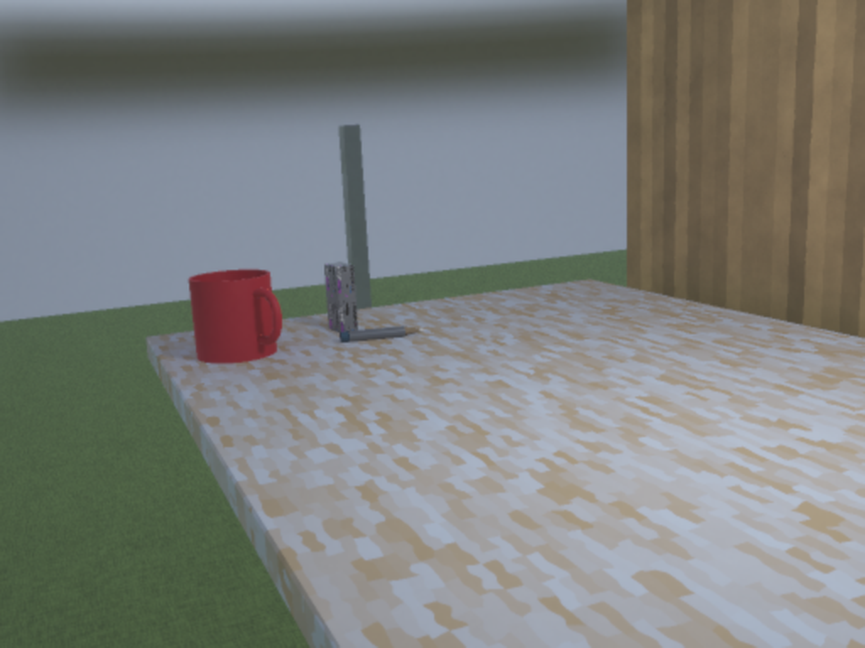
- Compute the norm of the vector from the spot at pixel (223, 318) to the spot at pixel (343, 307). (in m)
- about 0.173 metres
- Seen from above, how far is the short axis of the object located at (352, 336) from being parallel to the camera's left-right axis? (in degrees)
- about 78 deg
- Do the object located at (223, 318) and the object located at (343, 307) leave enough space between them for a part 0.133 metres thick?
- no
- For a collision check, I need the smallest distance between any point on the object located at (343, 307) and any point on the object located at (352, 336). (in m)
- about 0.043 metres
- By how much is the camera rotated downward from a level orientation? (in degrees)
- about 12 deg
